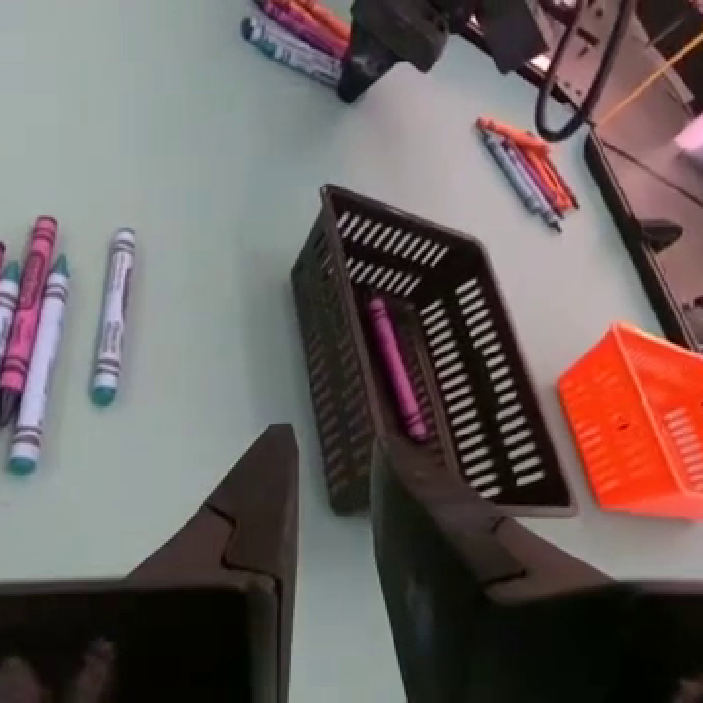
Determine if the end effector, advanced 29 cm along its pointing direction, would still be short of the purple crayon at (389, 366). no
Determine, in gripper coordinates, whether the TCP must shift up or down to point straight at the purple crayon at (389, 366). down
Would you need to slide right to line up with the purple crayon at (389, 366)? yes
